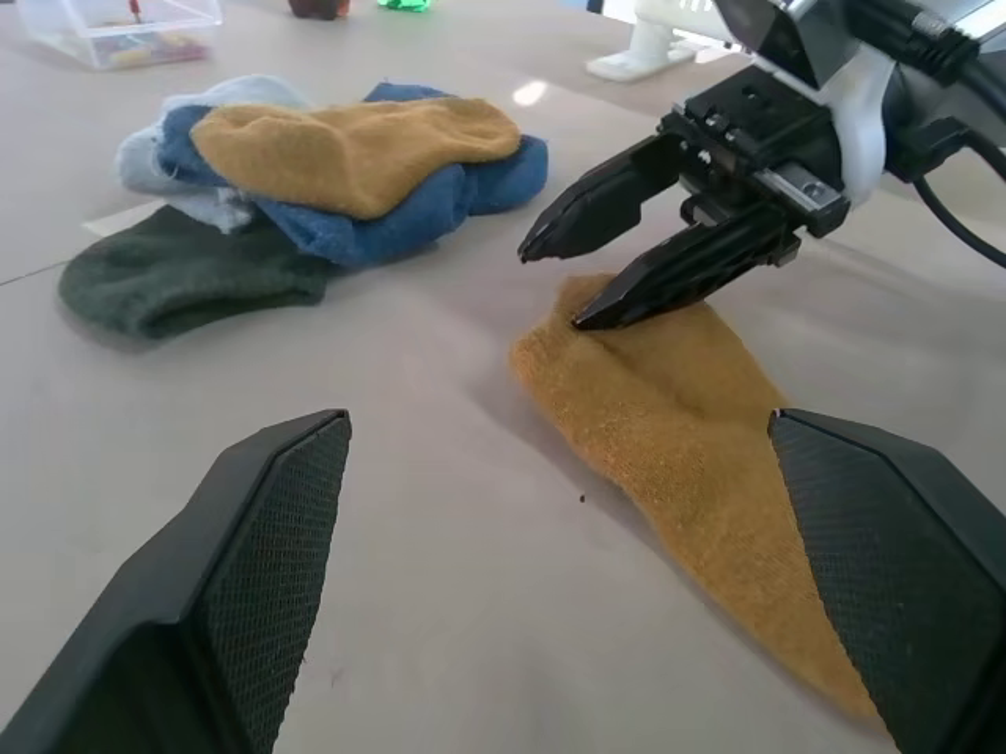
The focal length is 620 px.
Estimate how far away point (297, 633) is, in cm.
7.9
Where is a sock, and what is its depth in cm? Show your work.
Location: (168, 275)
Opposite edges: (60, 296), (291, 244)
Size in the image = sqrt((291 - 60)**2 + (296 - 244)**2) = 237 px
True size ~ 9.2 cm
Depth = focal length * true size / size in the image = 620 * 9.2 / 237 = 24.1 cm
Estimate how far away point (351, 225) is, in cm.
27.1
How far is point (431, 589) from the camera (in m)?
0.167
